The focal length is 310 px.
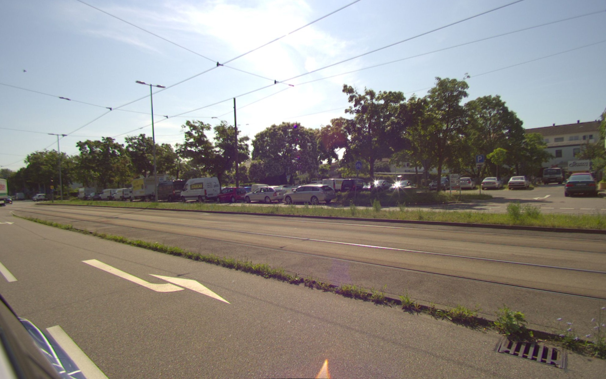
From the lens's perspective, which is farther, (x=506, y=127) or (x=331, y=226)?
(x=506, y=127)

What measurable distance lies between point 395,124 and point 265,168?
3808cm

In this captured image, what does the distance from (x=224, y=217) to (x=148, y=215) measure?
698 cm

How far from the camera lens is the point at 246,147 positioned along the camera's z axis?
117 ft

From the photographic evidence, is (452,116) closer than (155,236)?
No

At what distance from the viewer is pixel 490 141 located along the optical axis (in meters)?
46.0

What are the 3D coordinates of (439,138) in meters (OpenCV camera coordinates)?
(11.78, -4.07, 26.20)

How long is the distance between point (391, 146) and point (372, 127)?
2.09m

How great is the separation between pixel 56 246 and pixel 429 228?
11379 millimetres

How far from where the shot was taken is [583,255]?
594 cm

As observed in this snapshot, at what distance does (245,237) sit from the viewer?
9667mm

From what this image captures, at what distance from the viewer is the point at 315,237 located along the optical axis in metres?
9.02

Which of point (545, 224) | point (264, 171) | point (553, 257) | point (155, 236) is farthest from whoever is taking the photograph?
point (264, 171)

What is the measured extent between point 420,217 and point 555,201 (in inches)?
509

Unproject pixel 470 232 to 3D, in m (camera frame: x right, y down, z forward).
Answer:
(4.81, 1.21, 8.82)

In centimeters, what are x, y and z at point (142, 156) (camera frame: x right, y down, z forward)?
(-2404, -481, 4858)

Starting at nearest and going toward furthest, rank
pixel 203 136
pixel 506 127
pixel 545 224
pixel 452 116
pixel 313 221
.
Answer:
pixel 545 224, pixel 313 221, pixel 452 116, pixel 203 136, pixel 506 127

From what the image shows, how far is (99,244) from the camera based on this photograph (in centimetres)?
976

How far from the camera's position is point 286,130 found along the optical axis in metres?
61.7

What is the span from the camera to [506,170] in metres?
60.1

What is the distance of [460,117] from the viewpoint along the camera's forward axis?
964 inches

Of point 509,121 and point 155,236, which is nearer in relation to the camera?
point 155,236

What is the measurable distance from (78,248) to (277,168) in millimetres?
49454
